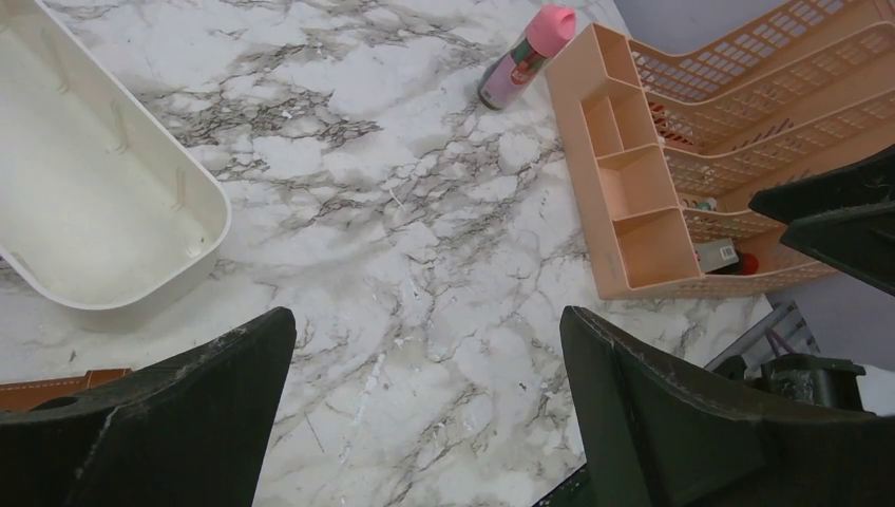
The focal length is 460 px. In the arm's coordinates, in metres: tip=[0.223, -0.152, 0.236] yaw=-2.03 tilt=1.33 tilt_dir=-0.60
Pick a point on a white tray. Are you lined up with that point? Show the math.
White tray: at (116, 206)
Spot straight below the gripper: (288, 396)
Offset right in the picture ≈ -0.133 m
Offset up in the picture ≈ 0.118 m
Picture right, in the arm's axes = (cos(yaw), sin(yaw)) = (cos(-2.03), sin(-2.03)) = (-0.443, -0.896)
Picture up, in the arm's axes = (-sin(yaw), cos(yaw)) = (0.896, -0.443)
Move = offset right * picture right + offset up * picture up = -0.133 * (-0.443, -0.896) + 0.118 * (0.896, -0.443) = (0.165, 0.067) m
Goal = tip + move = (0.223, -0.152) + (0.165, 0.067) = (0.388, -0.085) m
Length of the move = sqrt(0.165^2 + 0.067^2) = 0.178 m
Lined up (within 0.02 m)? 0.178 >= 0.02, so no
